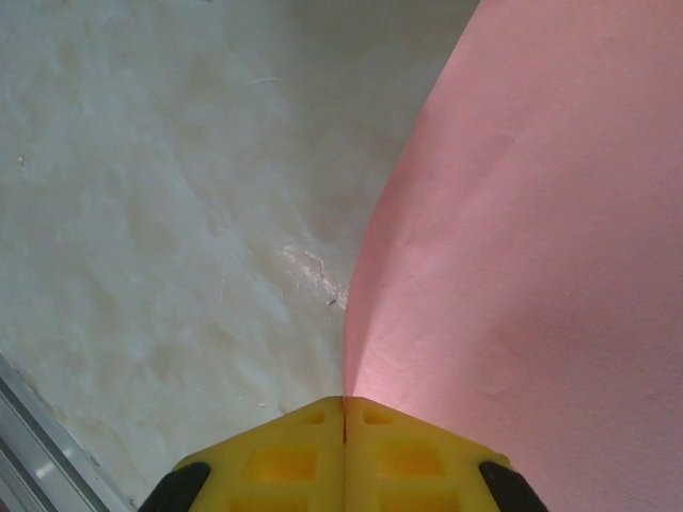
- Ranking the point at 29,260 and the table at 160,213 by distance from the camera, which comes out farther? Reply in plain English.
- I'd go with the point at 29,260.
- Compute the depth of the point at 360,330 in camera coordinates. In centimeters, please. Reply in plain English.
- About 11.1 cm.
- the depth at the point at 460,69? In centimeters, please. Reply in plain English.
- Estimated at 9.3 cm.
- Could you figure out which of the point at 171,177 and the point at 355,349 is farther away? Reply in plain English.
- The point at 171,177.
- I'm wondering how far the table at 160,213 is from the point at 360,330. In centimeters, please. Reply in plain English.
- Somewhere around 7.7 cm.
- Which lies at the greater depth: the point at 16,242 or the point at 470,104? Reply in plain English.
- I think the point at 16,242.
- How far from the point at 470,104 is the point at 171,177? In centimeters, please. Reply in plain English.
- Close to 9.3 cm.
